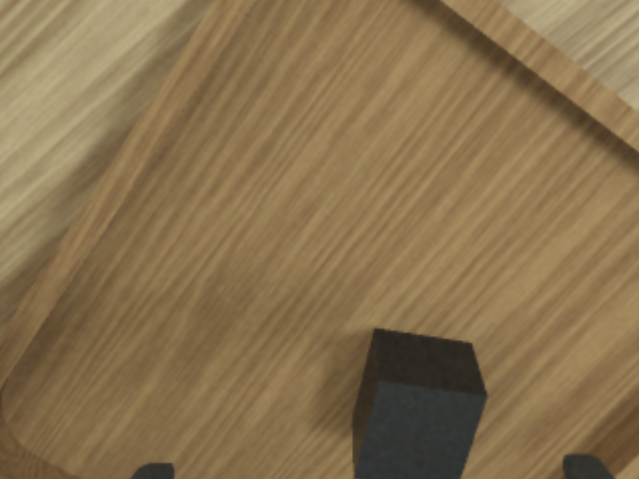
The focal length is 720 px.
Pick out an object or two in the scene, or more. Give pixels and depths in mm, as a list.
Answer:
- block [417, 411]: 207 mm
- tray [351, 233]: 212 mm

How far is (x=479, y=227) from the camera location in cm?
21.0

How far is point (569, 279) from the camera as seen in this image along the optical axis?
218 millimetres

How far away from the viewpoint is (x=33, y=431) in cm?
24.7

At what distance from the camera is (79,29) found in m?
0.190

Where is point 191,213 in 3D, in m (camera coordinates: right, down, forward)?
(-0.037, -0.008, 0.210)

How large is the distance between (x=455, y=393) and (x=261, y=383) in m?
0.066

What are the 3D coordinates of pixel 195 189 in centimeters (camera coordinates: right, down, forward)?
(-3.5, -1.4, 20.7)

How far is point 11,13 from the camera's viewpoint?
18.9cm

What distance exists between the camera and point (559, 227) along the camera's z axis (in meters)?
0.210

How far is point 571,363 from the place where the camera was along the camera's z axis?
0.231m

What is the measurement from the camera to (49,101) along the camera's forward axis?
0.199 m
